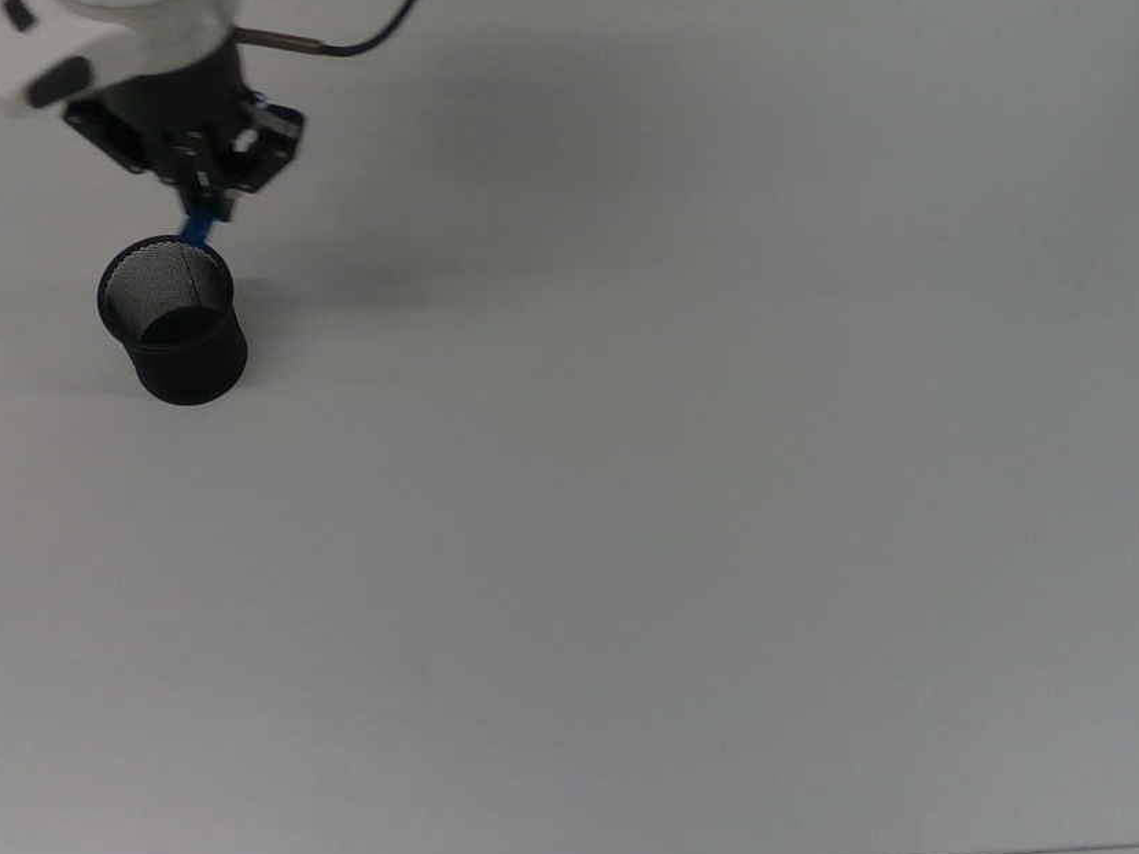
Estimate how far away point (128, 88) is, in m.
0.594
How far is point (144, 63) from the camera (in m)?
0.563
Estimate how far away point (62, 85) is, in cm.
55.0
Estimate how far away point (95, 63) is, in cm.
54.9
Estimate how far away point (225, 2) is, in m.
0.565
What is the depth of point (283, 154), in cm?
66.7
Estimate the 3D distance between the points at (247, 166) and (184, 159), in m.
0.045
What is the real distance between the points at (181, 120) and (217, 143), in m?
0.056
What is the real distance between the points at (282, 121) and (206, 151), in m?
0.045
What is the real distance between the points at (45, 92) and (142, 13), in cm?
5.9
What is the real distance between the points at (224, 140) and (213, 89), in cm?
6.1
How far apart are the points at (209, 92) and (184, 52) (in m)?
0.045
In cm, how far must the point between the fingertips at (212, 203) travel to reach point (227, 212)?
1.9
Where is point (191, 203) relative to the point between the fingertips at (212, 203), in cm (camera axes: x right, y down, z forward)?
-0.9, 0.2, -1.7
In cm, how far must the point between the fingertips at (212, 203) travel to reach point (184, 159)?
4.6
